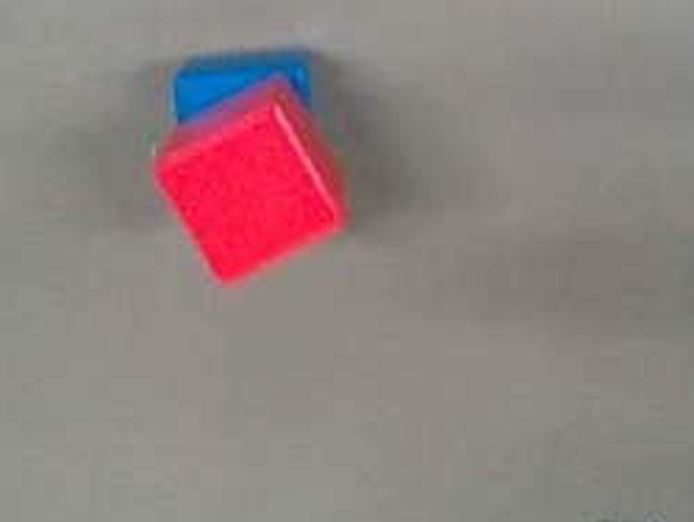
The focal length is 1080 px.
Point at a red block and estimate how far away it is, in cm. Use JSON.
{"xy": [248, 170], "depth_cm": 35.7}
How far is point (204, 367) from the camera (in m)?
0.47
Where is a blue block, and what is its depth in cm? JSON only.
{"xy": [209, 79], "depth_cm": 40.1}
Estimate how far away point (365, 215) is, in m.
0.46
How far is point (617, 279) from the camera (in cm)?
46.6
